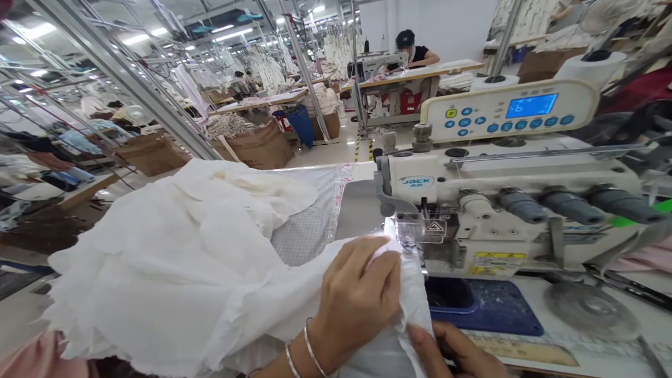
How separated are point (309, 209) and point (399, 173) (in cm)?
33.0

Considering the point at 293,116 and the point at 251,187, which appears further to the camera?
the point at 293,116

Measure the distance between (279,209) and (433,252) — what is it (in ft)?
1.044

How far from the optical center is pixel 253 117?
6.248 feet

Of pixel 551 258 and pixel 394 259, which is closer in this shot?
pixel 394 259

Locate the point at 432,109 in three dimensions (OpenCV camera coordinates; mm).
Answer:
(106, -117, 214)

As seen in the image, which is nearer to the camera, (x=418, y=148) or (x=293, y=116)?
(x=418, y=148)

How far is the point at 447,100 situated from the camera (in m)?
0.206

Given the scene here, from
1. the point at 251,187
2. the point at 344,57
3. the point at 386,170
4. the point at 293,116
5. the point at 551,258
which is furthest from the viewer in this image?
the point at 344,57

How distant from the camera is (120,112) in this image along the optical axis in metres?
2.856

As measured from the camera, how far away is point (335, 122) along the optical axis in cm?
254.0

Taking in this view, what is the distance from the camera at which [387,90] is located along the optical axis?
1.911m

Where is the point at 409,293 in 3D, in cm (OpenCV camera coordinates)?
(7.6, 14.4, 21.2)

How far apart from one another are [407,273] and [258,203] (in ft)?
1.093

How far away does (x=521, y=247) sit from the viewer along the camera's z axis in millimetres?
225

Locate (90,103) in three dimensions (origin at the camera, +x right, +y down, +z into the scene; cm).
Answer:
(-495.6, -228.5, 374.6)

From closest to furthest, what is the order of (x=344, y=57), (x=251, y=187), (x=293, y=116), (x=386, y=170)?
(x=386, y=170) < (x=251, y=187) < (x=293, y=116) < (x=344, y=57)

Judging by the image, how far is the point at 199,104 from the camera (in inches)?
116.87

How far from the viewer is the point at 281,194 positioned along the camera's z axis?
51.7 centimetres

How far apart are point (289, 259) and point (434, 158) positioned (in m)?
0.338

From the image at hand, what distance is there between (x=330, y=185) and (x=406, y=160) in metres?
0.373

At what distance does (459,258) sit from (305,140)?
216.2 cm

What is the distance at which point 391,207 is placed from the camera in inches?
8.49
